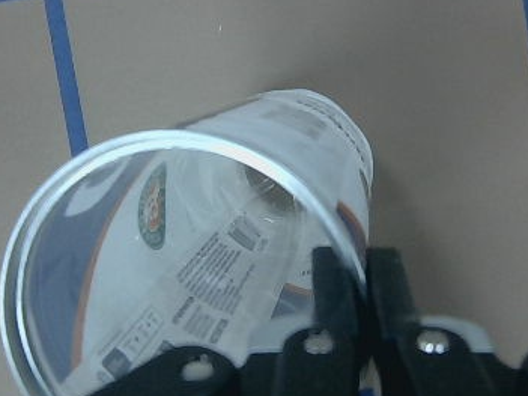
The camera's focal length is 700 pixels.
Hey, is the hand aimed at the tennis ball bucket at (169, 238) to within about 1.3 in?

No

